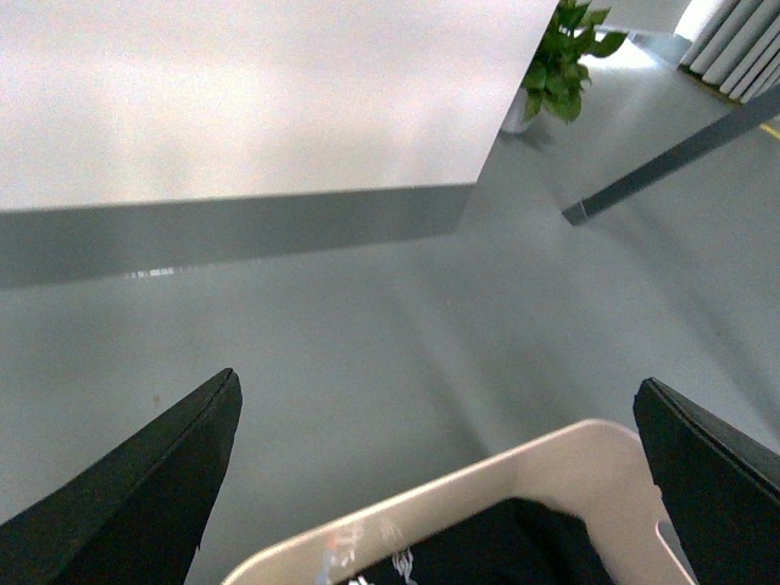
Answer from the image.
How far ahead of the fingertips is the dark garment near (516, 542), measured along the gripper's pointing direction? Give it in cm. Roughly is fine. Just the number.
18
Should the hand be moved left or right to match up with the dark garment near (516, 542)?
right
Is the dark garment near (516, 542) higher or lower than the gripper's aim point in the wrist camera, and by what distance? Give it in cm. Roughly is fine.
down by 33
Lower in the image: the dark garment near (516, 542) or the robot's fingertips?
the dark garment near (516, 542)
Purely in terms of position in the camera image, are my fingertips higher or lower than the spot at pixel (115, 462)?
higher
